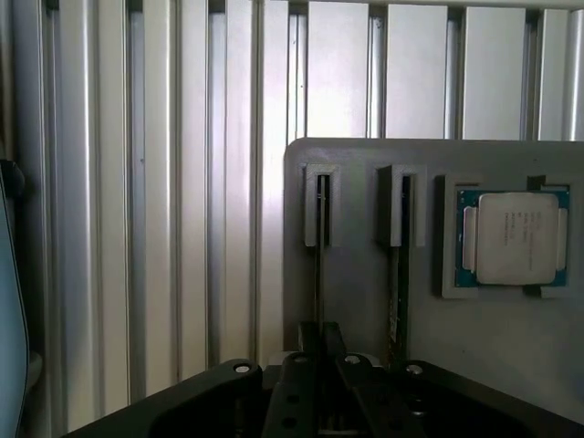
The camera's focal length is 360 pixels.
Prompt: I need to know: is the grey tray located at x=365, y=292 over 10 cm from the camera?
Response: yes

Prompt: Report the depth value at the spot at pixel x=469, y=34. No need to be exact. Reply in plain English.
Response: Around 18 cm.

Prompt: I want to know how far the spot at pixel x=26, y=75 is from the camera. No need to be exact. Reply in plain English.
Response: I'd estimate 17 cm.

Prompt: Where along the depth axis is the spot at pixel x=560, y=376, counting from the camera? No need to be exact. Reply in plain English.
Response: Maybe 18 cm.

Prompt: Tell me the distance from the viewpoint to the spot at pixel x=547, y=328. No need to be exact. Reply in plain English.
Response: I'd estimate 18 cm.

Prompt: How far does the spot at pixel x=559, y=97 lie from the point of view of this shot? No need to be exact. Reply in plain English.
Response: 18 cm, roughly.

